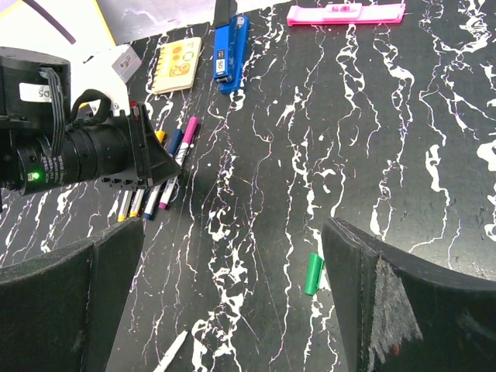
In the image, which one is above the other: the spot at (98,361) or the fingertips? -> the fingertips
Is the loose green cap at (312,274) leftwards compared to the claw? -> no
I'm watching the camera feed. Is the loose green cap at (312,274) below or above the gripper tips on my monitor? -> below
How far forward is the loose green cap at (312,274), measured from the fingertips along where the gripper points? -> 1.8 inches
